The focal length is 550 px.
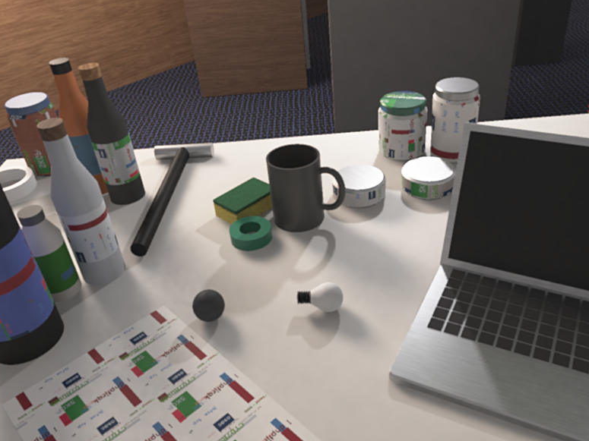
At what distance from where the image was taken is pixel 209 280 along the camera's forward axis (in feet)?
2.48

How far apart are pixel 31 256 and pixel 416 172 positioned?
0.56 m

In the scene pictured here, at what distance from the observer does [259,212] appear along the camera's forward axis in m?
0.87

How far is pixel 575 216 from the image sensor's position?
63.9 centimetres

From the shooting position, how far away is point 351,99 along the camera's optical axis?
8.701 feet

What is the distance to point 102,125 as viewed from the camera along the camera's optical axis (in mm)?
861

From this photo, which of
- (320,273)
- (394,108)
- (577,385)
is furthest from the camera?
(394,108)

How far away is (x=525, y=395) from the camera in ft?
1.80

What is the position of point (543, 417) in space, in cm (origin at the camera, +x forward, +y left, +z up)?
(52.6, -23.7, -18.8)

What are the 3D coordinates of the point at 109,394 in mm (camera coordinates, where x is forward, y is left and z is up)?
(611, 203, -192)

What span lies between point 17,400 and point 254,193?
430 mm

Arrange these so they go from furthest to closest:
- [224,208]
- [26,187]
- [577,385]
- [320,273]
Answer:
[26,187]
[224,208]
[320,273]
[577,385]

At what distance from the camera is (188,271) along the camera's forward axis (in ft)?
2.55

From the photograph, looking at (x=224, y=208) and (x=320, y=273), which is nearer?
(x=320, y=273)

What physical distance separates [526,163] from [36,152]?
2.738 feet

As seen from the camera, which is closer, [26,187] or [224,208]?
[224,208]

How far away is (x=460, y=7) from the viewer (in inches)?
94.90

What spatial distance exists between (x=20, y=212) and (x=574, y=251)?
674 mm

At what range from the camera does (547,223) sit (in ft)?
2.15

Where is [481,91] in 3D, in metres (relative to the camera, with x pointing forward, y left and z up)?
(2.629, -0.889, 0.615)

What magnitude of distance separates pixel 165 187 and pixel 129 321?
11.41 inches

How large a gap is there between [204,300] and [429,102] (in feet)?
7.33
